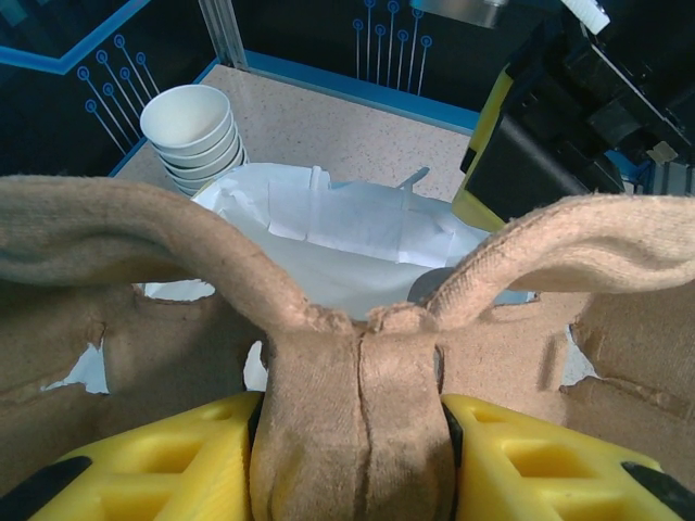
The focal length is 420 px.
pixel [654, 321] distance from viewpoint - 10.9 centimeters.
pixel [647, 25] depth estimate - 15.4 centimeters.
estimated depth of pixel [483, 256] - 6.9 centimeters.
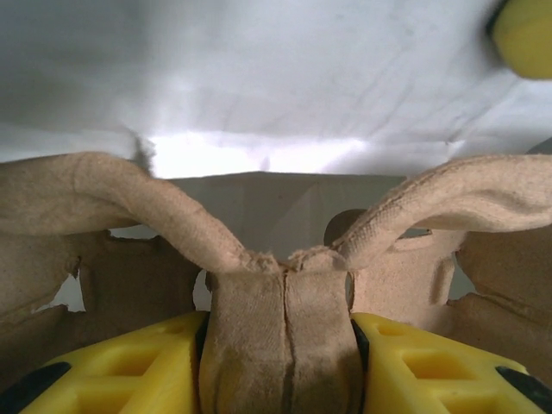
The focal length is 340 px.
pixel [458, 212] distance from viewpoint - 7.8 centimeters.
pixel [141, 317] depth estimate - 10.2 centimeters.
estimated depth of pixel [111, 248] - 9.8 centimeters.
